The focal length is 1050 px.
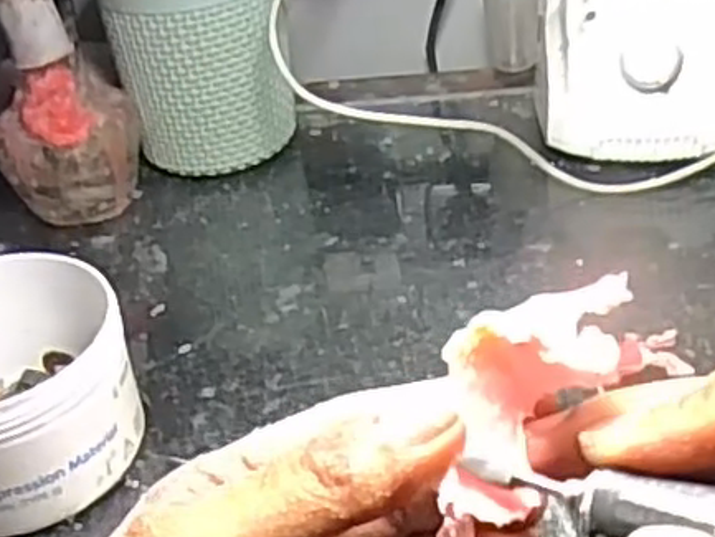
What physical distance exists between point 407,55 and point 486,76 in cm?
5.2

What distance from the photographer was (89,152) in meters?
0.500

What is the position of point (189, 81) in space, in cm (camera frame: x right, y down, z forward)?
(-8.4, -9.3, 52.0)

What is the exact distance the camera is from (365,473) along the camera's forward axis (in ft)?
0.688

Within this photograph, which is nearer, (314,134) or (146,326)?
(146,326)

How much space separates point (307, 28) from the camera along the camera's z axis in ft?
2.066

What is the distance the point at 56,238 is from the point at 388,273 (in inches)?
6.90

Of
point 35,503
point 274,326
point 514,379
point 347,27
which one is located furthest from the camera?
point 347,27

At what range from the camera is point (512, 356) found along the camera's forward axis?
0.213 metres

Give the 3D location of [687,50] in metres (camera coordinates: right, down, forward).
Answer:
(0.155, -0.103, 0.498)

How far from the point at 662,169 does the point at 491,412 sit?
0.332 metres

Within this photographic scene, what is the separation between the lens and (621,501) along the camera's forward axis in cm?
18.5

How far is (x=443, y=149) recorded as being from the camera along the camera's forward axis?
1.841 ft

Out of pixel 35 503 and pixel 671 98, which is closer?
pixel 35 503

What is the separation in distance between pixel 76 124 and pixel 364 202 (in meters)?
0.144

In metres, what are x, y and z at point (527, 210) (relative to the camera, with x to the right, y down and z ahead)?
(0.082, -0.028, 0.509)

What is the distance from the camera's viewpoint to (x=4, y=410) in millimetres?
335

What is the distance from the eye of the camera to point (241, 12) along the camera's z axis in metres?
0.509

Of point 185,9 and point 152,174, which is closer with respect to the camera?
point 185,9

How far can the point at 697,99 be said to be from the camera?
50.2 cm

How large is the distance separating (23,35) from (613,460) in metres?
0.382

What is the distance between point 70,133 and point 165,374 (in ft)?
0.448

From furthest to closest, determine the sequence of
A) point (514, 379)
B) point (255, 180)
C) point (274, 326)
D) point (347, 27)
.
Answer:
point (347, 27)
point (255, 180)
point (274, 326)
point (514, 379)
